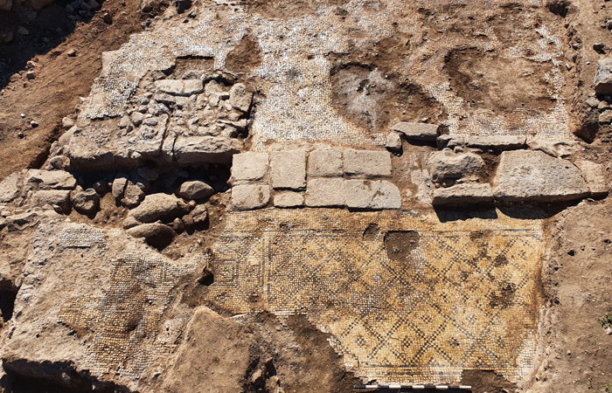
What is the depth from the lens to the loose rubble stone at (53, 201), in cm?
418.4
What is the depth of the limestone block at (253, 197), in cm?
397.3
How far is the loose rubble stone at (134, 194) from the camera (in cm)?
418.8
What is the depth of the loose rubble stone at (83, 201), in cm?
419.9
